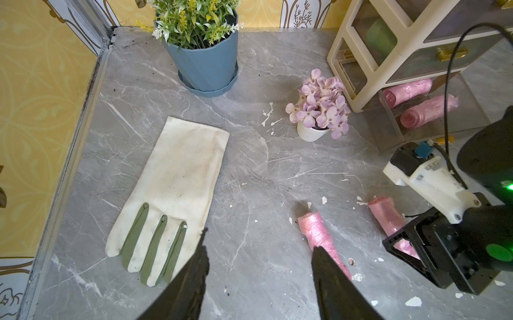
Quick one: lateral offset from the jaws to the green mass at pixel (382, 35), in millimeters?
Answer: Best guess: 209 millimetres to the right.
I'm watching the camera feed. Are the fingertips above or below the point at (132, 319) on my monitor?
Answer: In the camera image, the fingertips are above the point at (132, 319).
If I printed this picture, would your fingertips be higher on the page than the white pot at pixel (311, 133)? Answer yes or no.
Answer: No.
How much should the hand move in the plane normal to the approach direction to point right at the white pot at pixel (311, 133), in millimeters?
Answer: Aligning the claw with the white pot at pixel (311, 133) in the end effector's frame takes 97 millimetres to the right and 27 millimetres down.
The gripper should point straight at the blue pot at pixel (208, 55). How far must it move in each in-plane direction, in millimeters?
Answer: Just 78 millimetres to the left and 92 millimetres up.
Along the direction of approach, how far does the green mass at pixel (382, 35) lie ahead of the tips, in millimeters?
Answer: Close to 293 millimetres.
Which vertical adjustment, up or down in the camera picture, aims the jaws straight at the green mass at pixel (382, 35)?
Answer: Camera frame says up.
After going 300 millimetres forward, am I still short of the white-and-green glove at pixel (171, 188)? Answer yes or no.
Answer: no
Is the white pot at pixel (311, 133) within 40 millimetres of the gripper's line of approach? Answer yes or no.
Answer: no
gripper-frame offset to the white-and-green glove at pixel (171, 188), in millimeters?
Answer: Using the gripper's own axes, the move from the fingertips to the white-and-green glove at pixel (171, 188) is 149 millimetres to the left, 100 millimetres down and 190 millimetres forward.
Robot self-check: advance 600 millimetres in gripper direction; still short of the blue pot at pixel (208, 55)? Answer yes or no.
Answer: no
